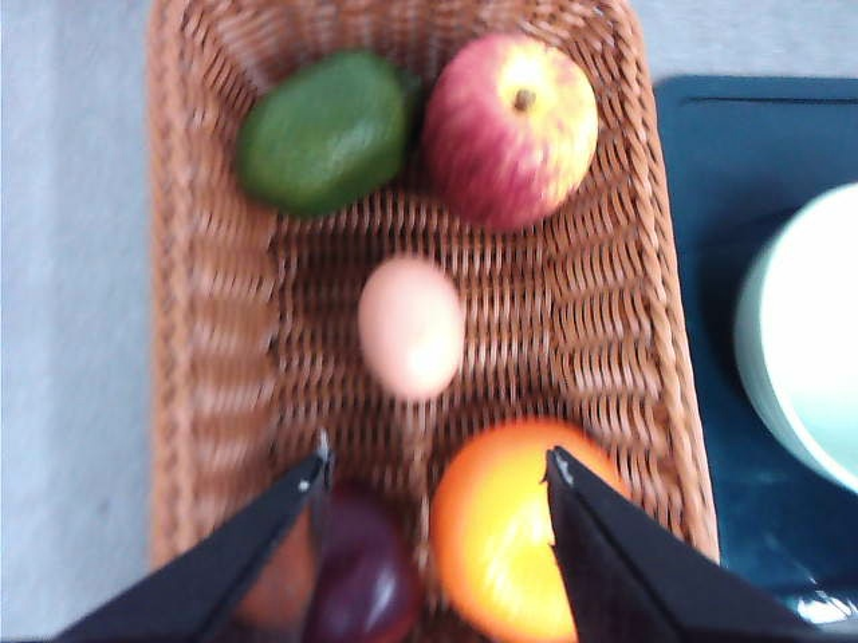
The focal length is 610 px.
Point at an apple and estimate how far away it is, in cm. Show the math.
Position in the image: (511, 127)
Edge pixels: (469, 219), (548, 46)
Span in pixels = sqrt((548 - 469)**2 + (219 - 46)**2) = 190 px
True span ~ 7.3 cm
Distance = focal length * true span / span in pixels = 610 * 7.3 / 190 = 23.4 cm
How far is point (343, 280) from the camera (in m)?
0.276
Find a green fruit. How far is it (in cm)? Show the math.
Position in the image: (323, 139)
Edge pixels: (243, 186), (418, 81)
Span in pixels = sqrt((418 - 243)**2 + (186 - 81)**2) = 204 px
True span ~ 8.4 cm
Distance = focal length * true span / span in pixels = 610 * 8.4 / 204 = 25.1 cm
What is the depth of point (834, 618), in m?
0.297
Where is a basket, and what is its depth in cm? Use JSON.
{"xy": [577, 327], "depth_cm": 27.5}
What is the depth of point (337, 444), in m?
0.265
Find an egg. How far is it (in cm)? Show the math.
Position in the image: (409, 308)
Edge pixels: (411, 256), (411, 401)
Span in pixels = 401 - 256 = 145 px
True span ~ 6.0 cm
Distance = focal length * true span / span in pixels = 610 * 6.0 / 145 = 25.2 cm
